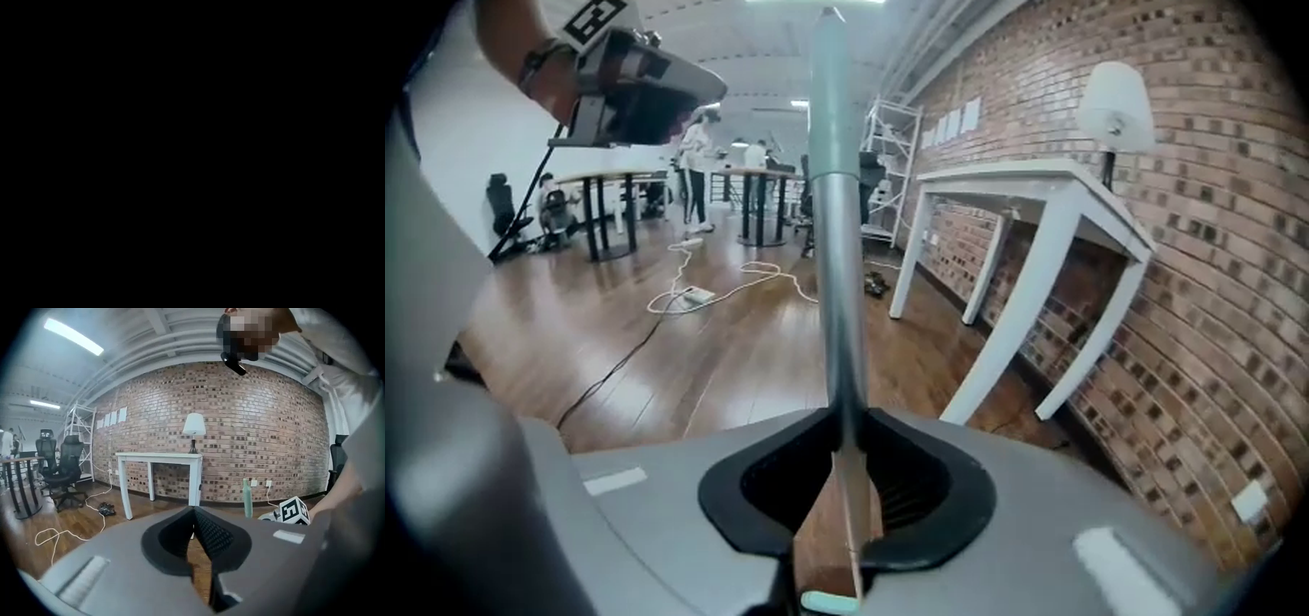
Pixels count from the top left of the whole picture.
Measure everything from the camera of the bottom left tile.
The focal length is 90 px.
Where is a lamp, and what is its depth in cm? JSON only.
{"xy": [194, 425], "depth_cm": 73.4}
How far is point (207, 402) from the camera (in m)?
1.145
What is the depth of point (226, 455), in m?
1.168
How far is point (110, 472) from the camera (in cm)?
153.7
